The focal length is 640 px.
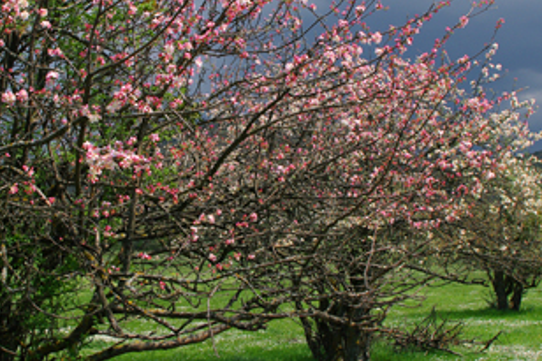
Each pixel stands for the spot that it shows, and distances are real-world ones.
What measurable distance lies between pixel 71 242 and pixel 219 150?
228cm

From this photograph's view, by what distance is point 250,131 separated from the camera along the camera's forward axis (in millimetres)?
5978

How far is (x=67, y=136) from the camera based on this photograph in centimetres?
550

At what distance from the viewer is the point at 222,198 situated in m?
6.10

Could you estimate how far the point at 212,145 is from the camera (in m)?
7.17

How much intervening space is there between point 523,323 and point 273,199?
2053 centimetres

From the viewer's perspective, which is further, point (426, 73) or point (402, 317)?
point (402, 317)

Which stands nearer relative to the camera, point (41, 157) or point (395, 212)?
point (41, 157)

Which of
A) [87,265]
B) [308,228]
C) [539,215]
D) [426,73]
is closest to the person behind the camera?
[87,265]

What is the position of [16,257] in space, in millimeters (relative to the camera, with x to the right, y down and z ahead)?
(-2353, 717, 5695)

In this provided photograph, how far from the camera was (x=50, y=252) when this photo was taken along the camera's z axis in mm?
6086

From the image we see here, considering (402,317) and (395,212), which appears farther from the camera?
(402,317)

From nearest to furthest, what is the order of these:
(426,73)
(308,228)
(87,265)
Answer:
(87,265), (308,228), (426,73)

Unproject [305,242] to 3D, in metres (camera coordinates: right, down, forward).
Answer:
(0.34, 0.64, 6.89)

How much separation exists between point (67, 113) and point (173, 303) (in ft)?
6.20

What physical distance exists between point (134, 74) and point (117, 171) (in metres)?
0.86

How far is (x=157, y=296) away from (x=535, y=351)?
46.7 feet

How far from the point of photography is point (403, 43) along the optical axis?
22.4 ft

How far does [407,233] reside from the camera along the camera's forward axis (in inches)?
452

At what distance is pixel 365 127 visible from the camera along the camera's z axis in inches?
353

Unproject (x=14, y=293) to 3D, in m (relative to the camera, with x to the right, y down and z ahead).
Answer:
(-2.19, 0.96, 5.27)

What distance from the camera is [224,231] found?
6067 millimetres

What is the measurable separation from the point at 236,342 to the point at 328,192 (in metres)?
13.0
